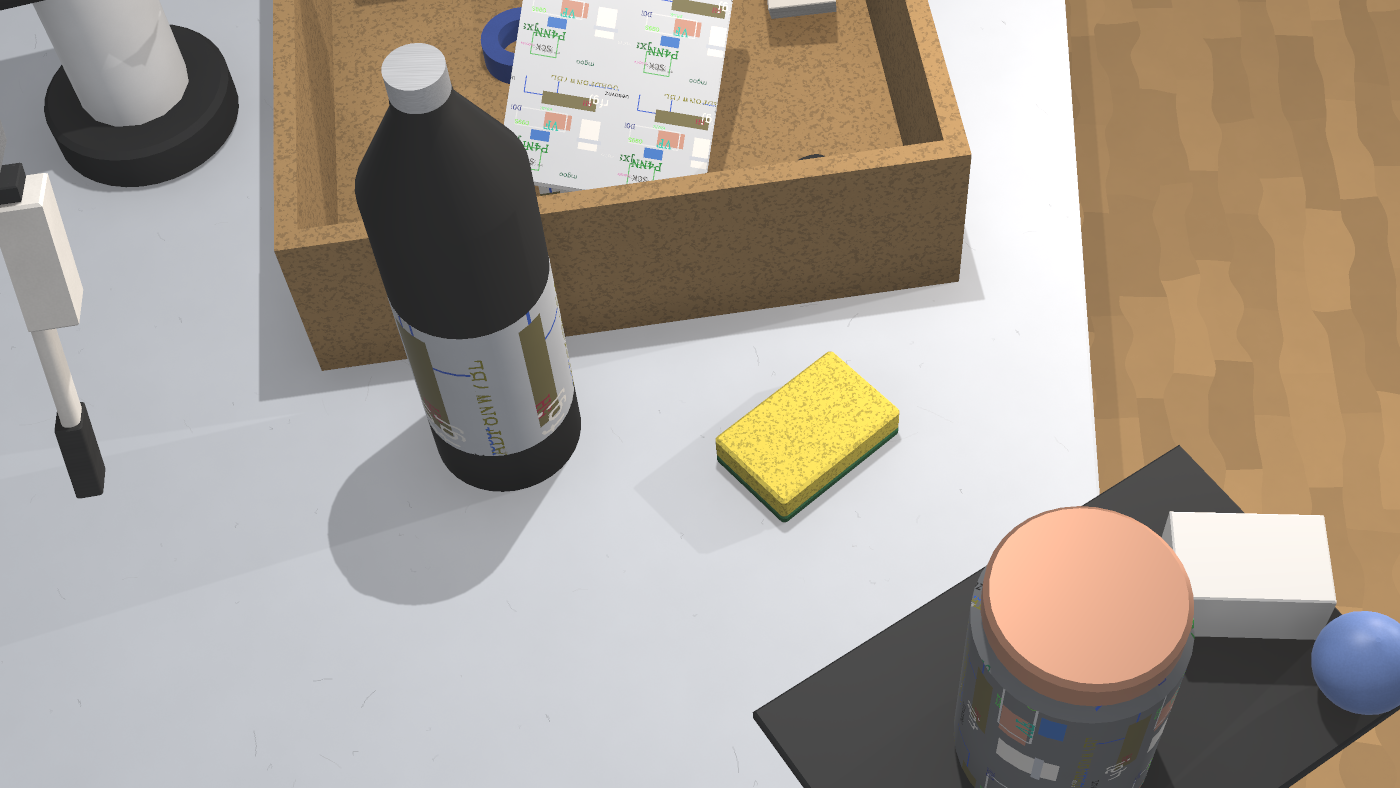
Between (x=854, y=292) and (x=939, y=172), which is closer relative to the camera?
(x=939, y=172)

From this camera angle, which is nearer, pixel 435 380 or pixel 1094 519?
pixel 1094 519

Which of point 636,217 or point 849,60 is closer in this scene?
point 636,217

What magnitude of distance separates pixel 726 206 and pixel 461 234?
21.7 cm

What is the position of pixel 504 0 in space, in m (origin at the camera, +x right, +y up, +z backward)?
(-0.139, 0.279, -1.313)

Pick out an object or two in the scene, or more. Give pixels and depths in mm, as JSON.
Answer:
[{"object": "sponge", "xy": [807, 436], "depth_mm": 1071}, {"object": "bottle", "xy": [468, 278], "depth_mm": 921}]

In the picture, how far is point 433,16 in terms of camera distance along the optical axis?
1.308m

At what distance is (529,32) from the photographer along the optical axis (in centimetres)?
113.3

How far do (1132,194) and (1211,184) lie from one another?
0.314 feet

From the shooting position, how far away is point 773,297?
3.758 ft

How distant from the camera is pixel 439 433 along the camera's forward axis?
1.063 m

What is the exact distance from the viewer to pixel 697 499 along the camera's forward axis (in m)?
1.080

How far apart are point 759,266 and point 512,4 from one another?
324 millimetres

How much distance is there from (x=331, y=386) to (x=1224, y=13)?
1596 mm

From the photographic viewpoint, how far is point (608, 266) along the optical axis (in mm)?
1098

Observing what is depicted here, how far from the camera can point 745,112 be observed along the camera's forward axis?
1242mm

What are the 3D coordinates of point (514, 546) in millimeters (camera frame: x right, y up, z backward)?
(-107, -88, -1070)

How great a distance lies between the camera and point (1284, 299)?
211.5 centimetres
